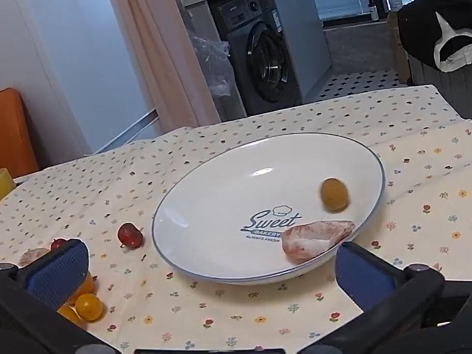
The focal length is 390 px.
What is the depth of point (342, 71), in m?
2.791
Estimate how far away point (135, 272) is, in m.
0.352
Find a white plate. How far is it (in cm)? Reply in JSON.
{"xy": [220, 223], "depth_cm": 37.0}
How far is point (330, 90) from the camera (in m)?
2.571
